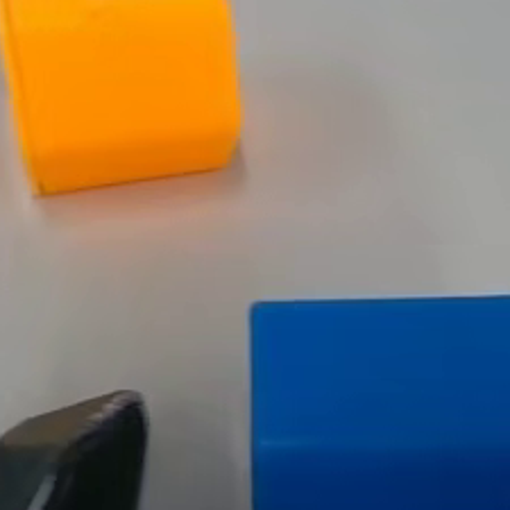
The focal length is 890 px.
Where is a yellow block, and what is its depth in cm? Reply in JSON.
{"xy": [116, 62], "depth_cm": 12.6}
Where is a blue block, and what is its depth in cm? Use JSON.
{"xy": [413, 452], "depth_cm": 8.0}
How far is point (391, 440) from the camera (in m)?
0.080
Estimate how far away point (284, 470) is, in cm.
8.0
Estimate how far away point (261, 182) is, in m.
0.138
